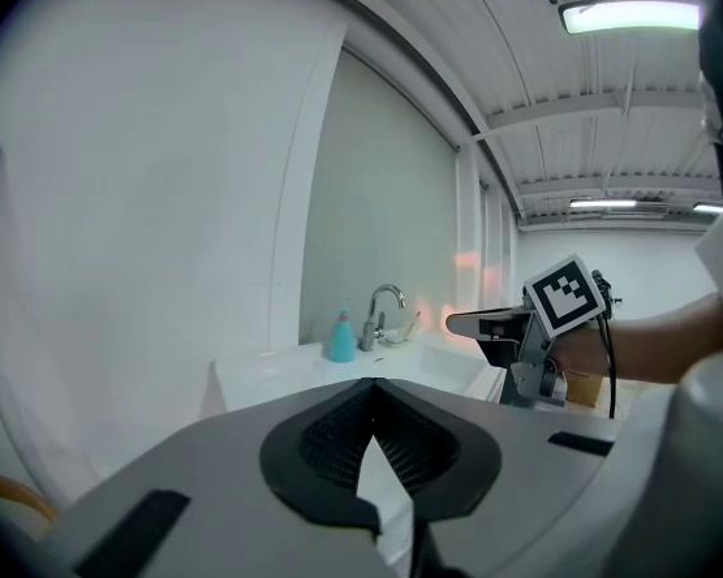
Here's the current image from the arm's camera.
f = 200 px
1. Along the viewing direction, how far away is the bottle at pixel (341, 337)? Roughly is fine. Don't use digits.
six hundred twelve millimetres
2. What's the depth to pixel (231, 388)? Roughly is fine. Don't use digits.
three hundred seventy-eight millimetres
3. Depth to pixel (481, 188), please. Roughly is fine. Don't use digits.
two thousand three hundred seventy-eight millimetres
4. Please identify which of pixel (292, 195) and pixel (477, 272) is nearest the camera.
pixel (292, 195)
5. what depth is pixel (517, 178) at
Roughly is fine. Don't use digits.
two thousand six hundred forty-four millimetres
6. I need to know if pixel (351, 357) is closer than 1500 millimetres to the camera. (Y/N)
Y
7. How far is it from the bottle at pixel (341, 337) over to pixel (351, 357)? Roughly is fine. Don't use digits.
seventy-eight millimetres
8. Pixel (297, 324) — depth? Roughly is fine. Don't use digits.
six hundred seven millimetres
